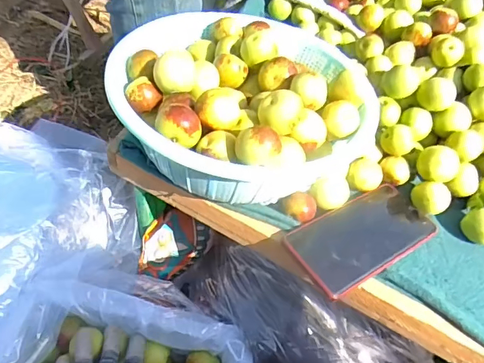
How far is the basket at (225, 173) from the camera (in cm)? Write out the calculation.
Opposite edges: (109, 104), (380, 104)
Real size ~ 28.5 cm
Apparent size = 380 - 109 = 271 px
Focal length ~ 440 px
Depth = focal length * real size / apparent size = 440 * 28.5 / 271 = 46.3 cm
